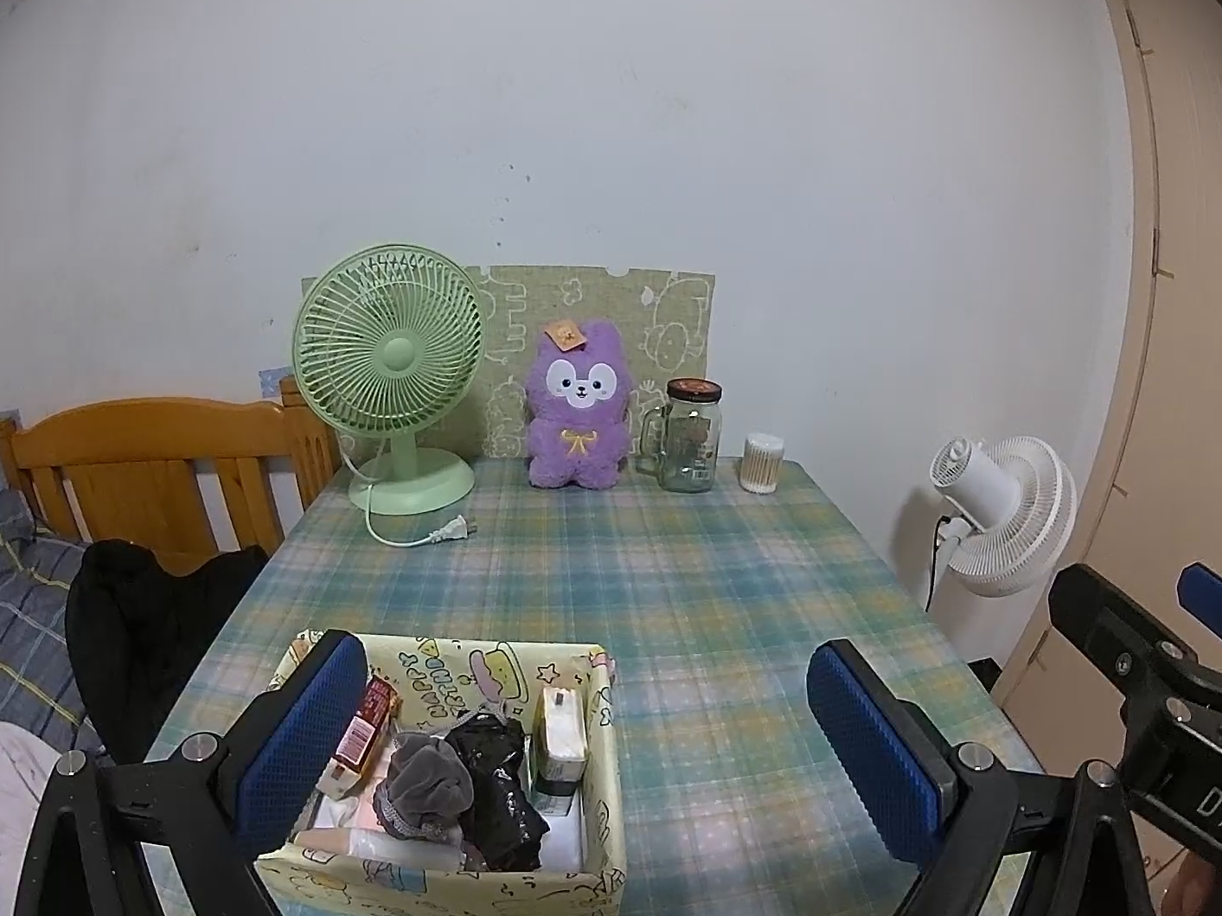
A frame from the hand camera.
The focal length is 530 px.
Q1. If you walked around to the far side and faced the camera, would the white floor fan be on your left or right relative to the purple plush bunny?
A1. Left

Q2. If I put my fingers on the right side of the white floor fan, from the camera's view, are they between the white floor fan and the purple plush bunny?
A2. No

